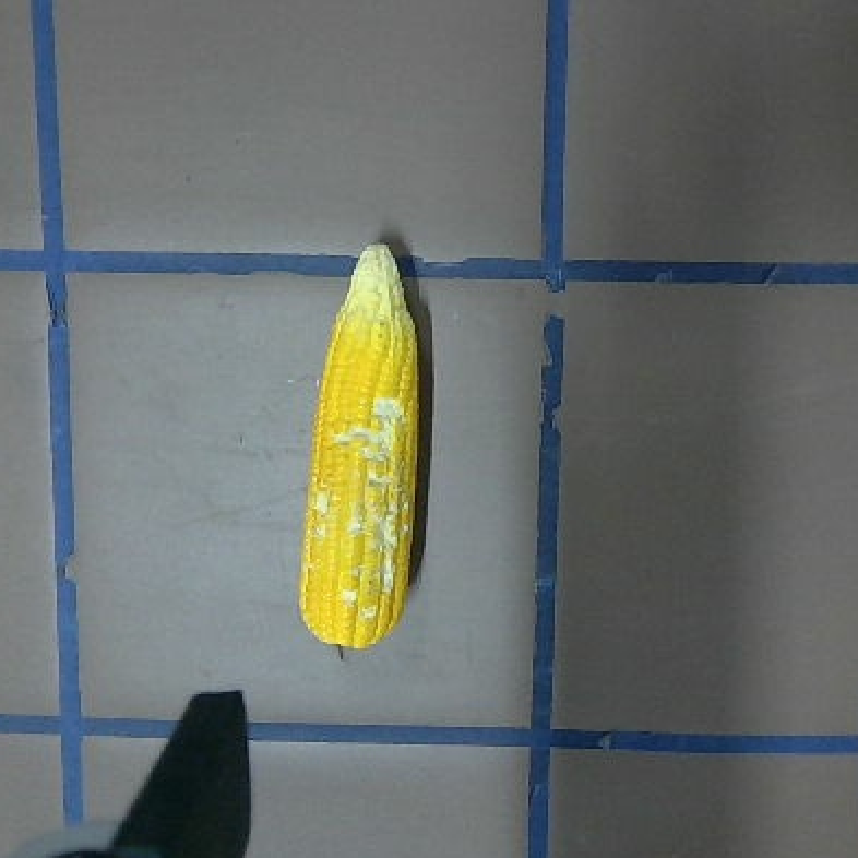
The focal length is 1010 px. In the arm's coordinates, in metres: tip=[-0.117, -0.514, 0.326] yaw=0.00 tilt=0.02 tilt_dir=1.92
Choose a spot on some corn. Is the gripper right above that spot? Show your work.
Corn: at (359, 529)
Spot straight below the gripper: (504, 403)
Gap right in the picture ≈ -0.067 m
Gap up in the picture ≈ -0.048 m
Picture right, in the arm's axes = (cos(yaw), sin(yaw)) = (cos(0.00), sin(0.00)) = (1.000, 0.000)
Picture up, in the arm's axes = (-sin(yaw), cos(yaw)) = (0.000, 1.000)
Move = gap right · picture right + gap up · picture up = -0.067 · (1.000, 0.000) + (-0.048) · (0.000, 1.000) = (-0.067, -0.048) m
Goal = tip + move = (-0.117, -0.514) + (-0.067, -0.048) = (-0.184, -0.562) m
Distance to move = √((-0.067)² + (-0.048)²) = 0.082 m
Lined up (within 0.02 m)? 0.082 ≥ 0.02, so no
